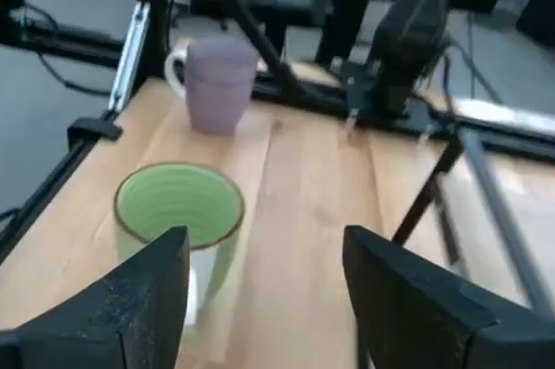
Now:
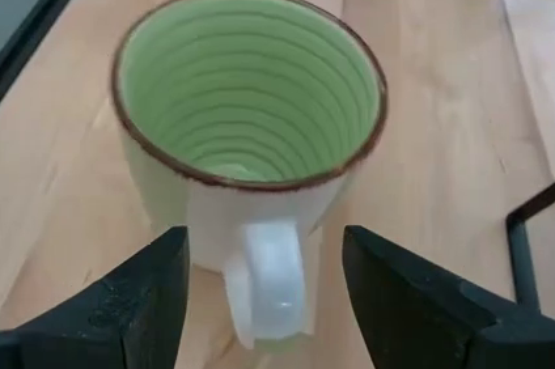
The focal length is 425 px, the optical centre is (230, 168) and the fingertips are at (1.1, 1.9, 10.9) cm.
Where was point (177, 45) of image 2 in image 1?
[150, 186]
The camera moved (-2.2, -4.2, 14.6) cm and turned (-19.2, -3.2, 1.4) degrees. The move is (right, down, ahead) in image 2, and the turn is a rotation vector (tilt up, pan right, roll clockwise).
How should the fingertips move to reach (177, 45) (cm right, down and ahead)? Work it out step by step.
In image 1: (150, 186)
Lens distortion: small
With the camera's turn undone = (150, 186) rotated by (19.2, 3.2, -1.4) degrees = (170, 42)
Shift in x = 170 − 177 = -7 px, too small to triangulate
Depth by eye ≈ 14.9 cm
Right of the camera = (x − centre x) × depth / focal length = (177 − 230) × 14.9 / 425 = -1.9 cm
Down from the camera = (y − centre y) × depth / focal length = (45 − 168) × 14.9 / 425 = -4.3 cm
From the fingertips = (right, down, depth) − fingertips = (-1.9, -4.3, 14.9) − (1.1, 1.9, 10.9) = (-3.0, -6.2, 4.0) cm
Is that point where the fingertips would close? no
